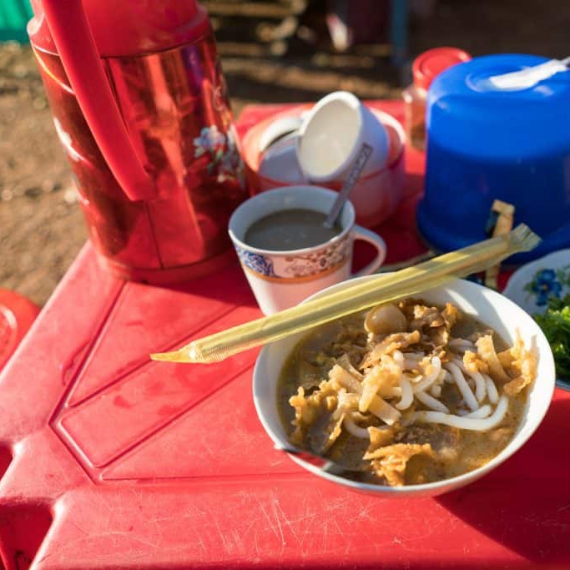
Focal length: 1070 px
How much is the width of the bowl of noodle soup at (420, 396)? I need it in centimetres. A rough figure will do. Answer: 16 centimetres
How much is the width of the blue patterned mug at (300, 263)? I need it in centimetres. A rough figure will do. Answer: 9 centimetres
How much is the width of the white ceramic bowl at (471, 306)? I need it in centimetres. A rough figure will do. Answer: 16 centimetres
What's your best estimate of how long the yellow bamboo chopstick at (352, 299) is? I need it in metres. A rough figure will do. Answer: 0.23 metres
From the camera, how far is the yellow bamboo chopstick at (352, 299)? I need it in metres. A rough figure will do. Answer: 0.60 metres
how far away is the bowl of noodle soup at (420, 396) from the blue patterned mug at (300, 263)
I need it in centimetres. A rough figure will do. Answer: 12 centimetres
